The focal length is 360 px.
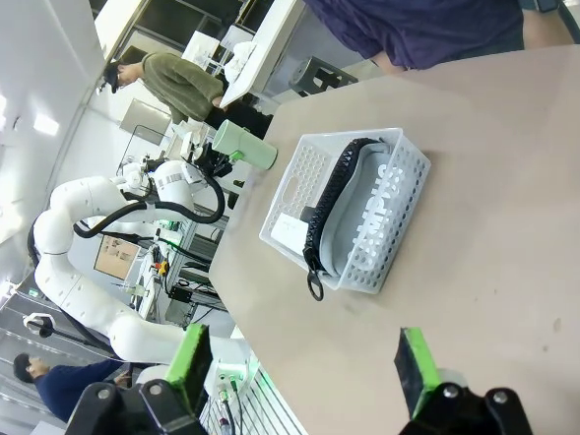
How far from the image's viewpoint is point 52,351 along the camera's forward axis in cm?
357.2

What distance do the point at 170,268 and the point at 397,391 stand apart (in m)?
1.97

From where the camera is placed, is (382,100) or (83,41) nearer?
(382,100)

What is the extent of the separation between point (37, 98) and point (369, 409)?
149.51 inches

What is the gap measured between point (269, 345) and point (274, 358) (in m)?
0.03

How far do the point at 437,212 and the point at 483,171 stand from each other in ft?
0.26

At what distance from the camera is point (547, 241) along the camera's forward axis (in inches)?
10.84

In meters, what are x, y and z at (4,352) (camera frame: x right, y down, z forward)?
(-3.500, 1.648, 3.123)

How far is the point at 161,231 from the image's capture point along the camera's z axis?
220.2cm

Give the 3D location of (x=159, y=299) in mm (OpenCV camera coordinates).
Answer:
(-898, 563, 2291)

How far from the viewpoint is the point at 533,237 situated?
291 millimetres

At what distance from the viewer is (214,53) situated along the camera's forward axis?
4.33m

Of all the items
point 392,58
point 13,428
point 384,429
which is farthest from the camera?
point 13,428

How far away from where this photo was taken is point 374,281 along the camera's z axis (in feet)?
1.47

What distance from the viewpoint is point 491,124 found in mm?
378

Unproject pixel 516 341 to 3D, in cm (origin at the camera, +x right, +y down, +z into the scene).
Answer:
(21.0, 11.3, 26.9)

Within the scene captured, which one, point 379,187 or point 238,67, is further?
point 238,67

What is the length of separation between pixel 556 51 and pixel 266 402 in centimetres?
89.7

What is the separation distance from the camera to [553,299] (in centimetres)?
25.1

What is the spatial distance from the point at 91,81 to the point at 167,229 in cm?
342.8

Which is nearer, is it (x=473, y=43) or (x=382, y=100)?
(x=473, y=43)

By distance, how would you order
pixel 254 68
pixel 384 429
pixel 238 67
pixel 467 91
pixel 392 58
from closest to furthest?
pixel 384 429
pixel 467 91
pixel 392 58
pixel 254 68
pixel 238 67

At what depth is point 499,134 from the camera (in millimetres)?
364
